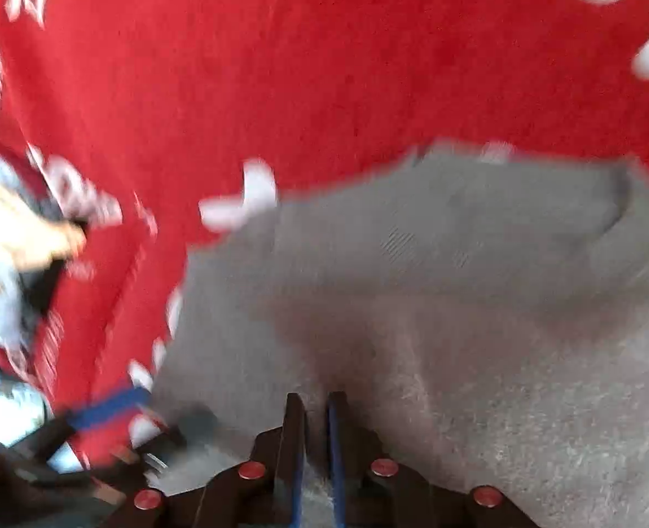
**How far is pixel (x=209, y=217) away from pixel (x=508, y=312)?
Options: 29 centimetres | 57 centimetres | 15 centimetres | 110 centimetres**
29 centimetres

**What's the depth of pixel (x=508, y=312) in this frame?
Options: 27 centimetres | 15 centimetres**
15 centimetres

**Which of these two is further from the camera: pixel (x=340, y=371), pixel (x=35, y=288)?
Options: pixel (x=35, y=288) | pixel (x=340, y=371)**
pixel (x=35, y=288)

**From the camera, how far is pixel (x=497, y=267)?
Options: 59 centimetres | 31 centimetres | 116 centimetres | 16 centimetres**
16 centimetres

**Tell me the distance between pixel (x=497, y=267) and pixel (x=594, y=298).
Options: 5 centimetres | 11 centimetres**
5 centimetres

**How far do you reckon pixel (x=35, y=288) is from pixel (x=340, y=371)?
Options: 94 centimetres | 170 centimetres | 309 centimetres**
94 centimetres

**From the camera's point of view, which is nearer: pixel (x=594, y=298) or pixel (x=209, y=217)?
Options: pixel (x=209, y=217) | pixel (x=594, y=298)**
pixel (x=594, y=298)

